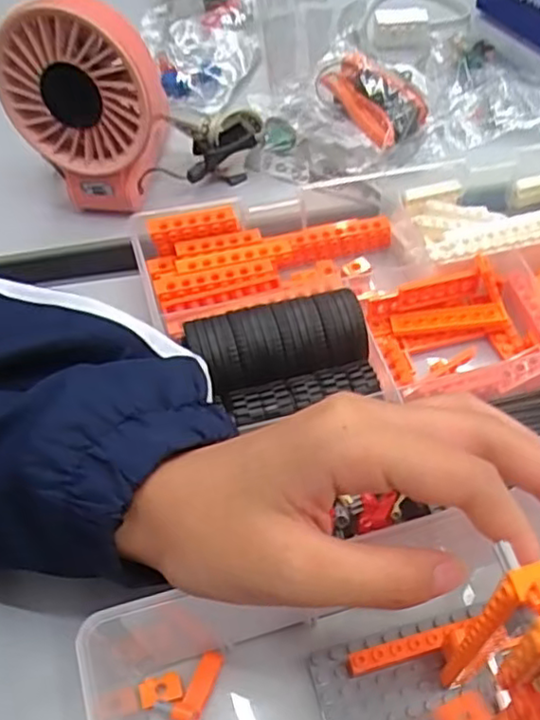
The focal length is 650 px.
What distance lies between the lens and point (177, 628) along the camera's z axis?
0.258 meters

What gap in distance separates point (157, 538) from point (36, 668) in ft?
0.373

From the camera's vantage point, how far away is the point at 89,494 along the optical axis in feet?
0.696

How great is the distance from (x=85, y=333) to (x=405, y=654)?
0.187 metres

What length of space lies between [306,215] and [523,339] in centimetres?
15.5

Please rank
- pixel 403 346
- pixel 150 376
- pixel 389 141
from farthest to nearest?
1. pixel 389 141
2. pixel 403 346
3. pixel 150 376

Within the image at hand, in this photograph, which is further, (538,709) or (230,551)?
(230,551)

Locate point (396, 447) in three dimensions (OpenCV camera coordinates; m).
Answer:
(0.037, 0.027, 0.182)

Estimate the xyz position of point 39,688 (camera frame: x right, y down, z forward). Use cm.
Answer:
(-9.5, 13.8, 26.0)

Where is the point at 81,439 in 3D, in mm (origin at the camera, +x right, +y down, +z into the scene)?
(-61, 30, 226)

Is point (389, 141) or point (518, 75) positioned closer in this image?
point (389, 141)

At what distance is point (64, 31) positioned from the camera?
1.180ft

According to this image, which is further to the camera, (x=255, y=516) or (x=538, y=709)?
(x=255, y=516)

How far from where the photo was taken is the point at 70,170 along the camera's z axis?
0.408 meters

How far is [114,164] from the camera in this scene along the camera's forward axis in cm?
39.9

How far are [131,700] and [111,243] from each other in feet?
0.855

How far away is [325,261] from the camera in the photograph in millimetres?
388

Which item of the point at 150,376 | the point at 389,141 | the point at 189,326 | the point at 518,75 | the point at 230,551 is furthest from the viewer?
the point at 518,75

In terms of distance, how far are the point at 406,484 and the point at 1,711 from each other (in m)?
0.197

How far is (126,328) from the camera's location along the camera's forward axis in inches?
11.74

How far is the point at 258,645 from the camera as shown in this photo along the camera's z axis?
0.260m

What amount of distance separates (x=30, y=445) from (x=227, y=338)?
116mm

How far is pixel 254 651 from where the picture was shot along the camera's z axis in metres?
0.259
